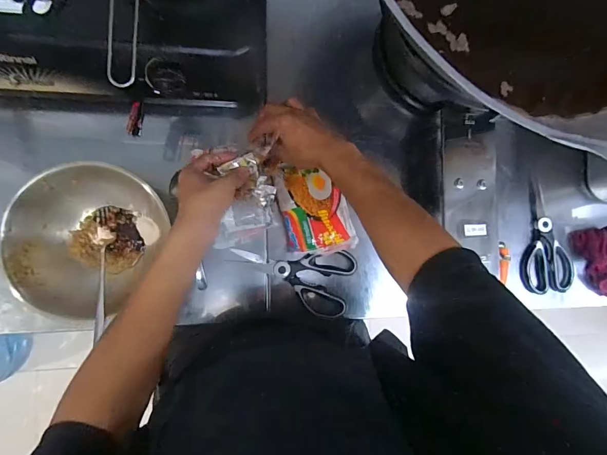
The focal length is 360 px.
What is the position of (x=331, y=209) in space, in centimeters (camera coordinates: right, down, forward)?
(4.1, -2.7, 53.3)

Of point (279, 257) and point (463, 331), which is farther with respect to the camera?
point (279, 257)

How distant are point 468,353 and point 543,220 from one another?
15.65 inches

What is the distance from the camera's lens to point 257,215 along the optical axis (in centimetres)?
51.2

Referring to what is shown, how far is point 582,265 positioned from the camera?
61.0 centimetres

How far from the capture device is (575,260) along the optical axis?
608 mm

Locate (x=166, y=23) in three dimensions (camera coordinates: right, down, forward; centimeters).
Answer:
(-19.2, -28.6, 51.0)

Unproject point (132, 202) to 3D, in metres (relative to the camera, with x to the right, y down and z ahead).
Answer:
(-0.243, -0.036, 0.518)

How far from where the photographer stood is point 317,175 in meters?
0.539

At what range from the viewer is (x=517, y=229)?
61.9cm

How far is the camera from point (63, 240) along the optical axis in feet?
1.638

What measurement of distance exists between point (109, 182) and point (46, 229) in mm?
102

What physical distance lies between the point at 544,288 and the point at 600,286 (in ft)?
0.338

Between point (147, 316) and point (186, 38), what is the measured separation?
395 millimetres

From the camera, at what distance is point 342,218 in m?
0.536

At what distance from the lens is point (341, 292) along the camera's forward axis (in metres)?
0.559

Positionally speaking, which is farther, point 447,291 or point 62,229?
point 62,229

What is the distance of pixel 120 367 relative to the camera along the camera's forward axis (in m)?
0.323

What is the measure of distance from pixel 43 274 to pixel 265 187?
30.6cm

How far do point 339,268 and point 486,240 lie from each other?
0.210 meters

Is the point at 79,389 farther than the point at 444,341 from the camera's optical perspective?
No

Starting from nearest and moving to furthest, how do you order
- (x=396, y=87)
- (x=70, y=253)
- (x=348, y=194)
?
(x=348, y=194) → (x=70, y=253) → (x=396, y=87)

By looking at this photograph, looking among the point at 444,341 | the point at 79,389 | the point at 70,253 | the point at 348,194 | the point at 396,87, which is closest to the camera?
the point at 79,389
